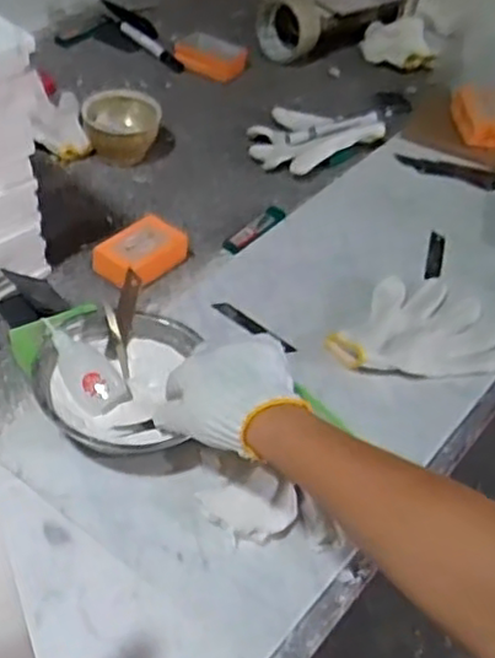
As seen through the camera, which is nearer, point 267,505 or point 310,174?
point 267,505

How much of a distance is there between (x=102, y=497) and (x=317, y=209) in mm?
510

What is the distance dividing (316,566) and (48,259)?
45.0 cm

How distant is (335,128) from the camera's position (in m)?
1.104

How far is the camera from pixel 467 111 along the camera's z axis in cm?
117.0

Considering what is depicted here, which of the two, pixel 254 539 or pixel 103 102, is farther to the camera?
pixel 103 102

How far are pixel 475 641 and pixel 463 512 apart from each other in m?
0.065

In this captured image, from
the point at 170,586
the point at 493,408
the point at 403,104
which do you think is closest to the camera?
the point at 170,586

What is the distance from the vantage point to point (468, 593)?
1.221 feet

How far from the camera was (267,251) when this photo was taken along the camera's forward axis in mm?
889

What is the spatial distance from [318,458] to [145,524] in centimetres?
20.1

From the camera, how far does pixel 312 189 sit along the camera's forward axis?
101.0cm

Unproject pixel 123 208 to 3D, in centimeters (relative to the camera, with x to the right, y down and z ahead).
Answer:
(-15.7, -14.1, 92.1)

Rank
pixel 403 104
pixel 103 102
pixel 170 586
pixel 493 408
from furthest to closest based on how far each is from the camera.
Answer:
pixel 403 104 > pixel 103 102 > pixel 493 408 > pixel 170 586

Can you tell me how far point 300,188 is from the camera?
3.300 ft

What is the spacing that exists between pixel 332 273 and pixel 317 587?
388 mm

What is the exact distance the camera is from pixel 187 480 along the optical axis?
615 millimetres

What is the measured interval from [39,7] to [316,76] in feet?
1.551

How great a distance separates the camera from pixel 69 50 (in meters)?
1.169

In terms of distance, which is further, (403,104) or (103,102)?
(403,104)

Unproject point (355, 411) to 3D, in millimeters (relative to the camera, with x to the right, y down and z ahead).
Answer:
(102, 87, 741)

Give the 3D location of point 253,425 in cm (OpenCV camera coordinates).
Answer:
(0.2, 6.7, 48.7)

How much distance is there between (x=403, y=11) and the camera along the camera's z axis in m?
1.348
